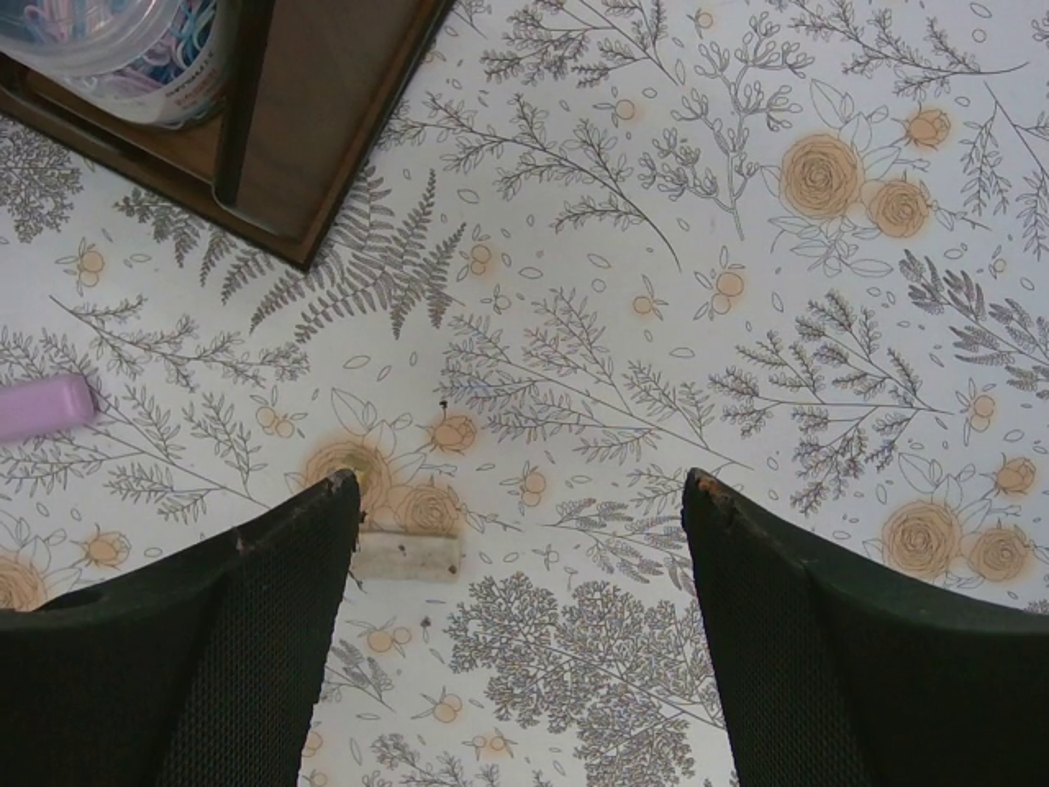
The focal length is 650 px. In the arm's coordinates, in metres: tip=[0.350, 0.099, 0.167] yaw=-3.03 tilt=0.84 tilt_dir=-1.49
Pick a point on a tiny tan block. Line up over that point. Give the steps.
Tiny tan block: at (387, 556)
Spot straight below the gripper: (513, 431)
Gap right in the image ≈ -0.058 m
Gap up in the image ≈ -0.056 m
Image right, in the arm's axes = (cos(yaw), sin(yaw)) = (cos(-3.03), sin(-3.03)) = (-0.994, -0.111)
Image up, in the arm's axes = (-sin(yaw), cos(yaw)) = (0.111, -0.994)
Move = gap right × image right + gap up × image up = -0.058 × (-0.994, -0.111) + (-0.056) × (0.111, -0.994) = (0.051, 0.062) m
Target = tip + move = (0.350, 0.099) + (0.051, 0.062) = (0.401, 0.161) m
Length of the move = √(0.051² + 0.062²) = 0.080 m
Lined up to begin with (within 0.02 m)? 0.080 ≥ 0.02, so no
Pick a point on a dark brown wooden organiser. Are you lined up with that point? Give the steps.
Dark brown wooden organiser: at (322, 66)
Spot straight below the gripper: (513, 431)
Gap right in the image ≈ -0.066 m
Gap up in the image ≈ 0.130 m
Image right, in the arm's axes = (cos(yaw), sin(yaw)) = (cos(-3.03), sin(-3.03)) = (-0.994, -0.111)
Image up, in the arm's axes = (-sin(yaw), cos(yaw)) = (0.111, -0.994)
Move = gap right × image right + gap up × image up = -0.066 × (-0.994, -0.111) + 0.130 × (0.111, -0.994) = (0.080, -0.122) m
Target = tip + move = (0.350, 0.099) + (0.080, -0.122) = (0.430, -0.023) m
Length of the move = √(0.080² + (-0.122)²) = 0.146 m
Lined up (within 0.02 m)? 0.146 ≥ 0.02, so no
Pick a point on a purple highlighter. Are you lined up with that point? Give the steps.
Purple highlighter: at (45, 405)
Spot straight below the gripper: (513, 431)
Gap right in the image ≈ -0.205 m
Gap up in the image ≈ 0.013 m
Image right, in the arm's axes = (cos(yaw), sin(yaw)) = (cos(-3.03), sin(-3.03)) = (-0.994, -0.111)
Image up, in the arm's axes = (-sin(yaw), cos(yaw)) = (0.111, -0.994)
Move = gap right × image right + gap up × image up = -0.205 × (-0.994, -0.111) + 0.013 × (0.111, -0.994) = (0.205, 0.010) m
Target = tip + move = (0.350, 0.099) + (0.205, 0.010) = (0.555, 0.109) m
Length of the move = √(0.205² + 0.010²) = 0.205 m
Lined up (within 0.02 m)? 0.205 ≥ 0.02, so no
